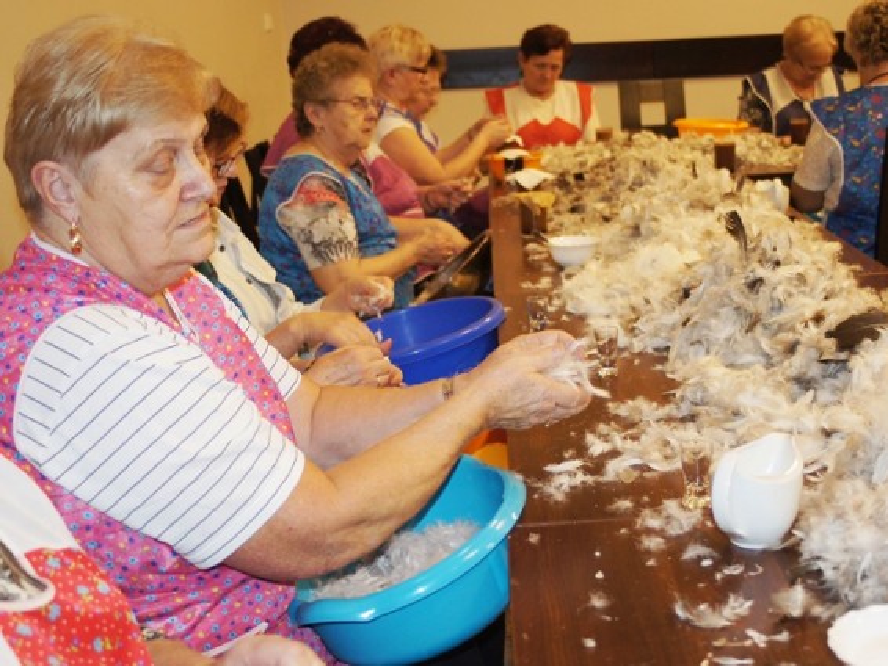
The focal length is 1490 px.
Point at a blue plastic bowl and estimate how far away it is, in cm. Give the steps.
Pixel: (441, 336)
Opposite edges: (391, 348), (504, 318)
Size in the image = √((504 − 391)² + (348 − 318)²) = 117 px
Physical size ≈ 24.1 cm
Distance from the camera = focal length × physical size ÷ size in the image = 1490 × 24.1 ÷ 117 = 306.9 cm
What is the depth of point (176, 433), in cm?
203.0
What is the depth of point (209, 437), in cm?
204.4
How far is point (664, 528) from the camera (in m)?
2.099
